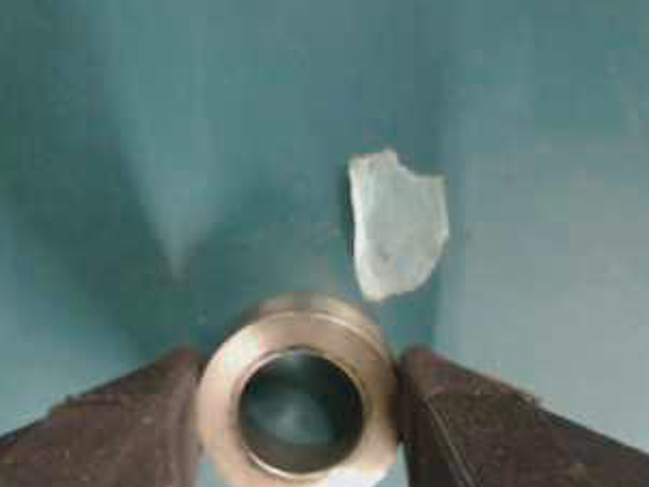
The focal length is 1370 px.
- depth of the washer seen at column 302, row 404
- 17.5 cm.
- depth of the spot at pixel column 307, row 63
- 15.9 cm.
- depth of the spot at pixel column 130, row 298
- 16.5 cm.
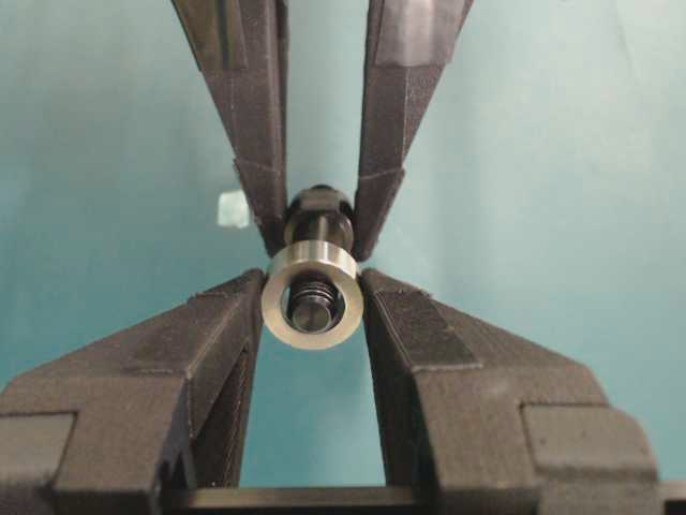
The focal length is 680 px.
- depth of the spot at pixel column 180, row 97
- 27.8 cm.
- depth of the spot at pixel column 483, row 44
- 30.7 cm.
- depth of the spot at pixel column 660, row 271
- 26.6 cm.
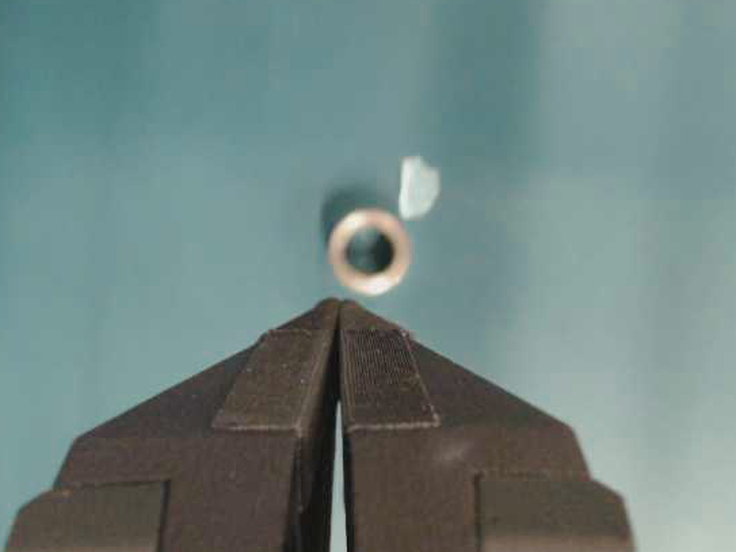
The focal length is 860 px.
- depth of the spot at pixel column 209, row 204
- 26.1 cm.
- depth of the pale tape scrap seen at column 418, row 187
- 26.2 cm.
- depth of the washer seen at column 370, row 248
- 26.4 cm.
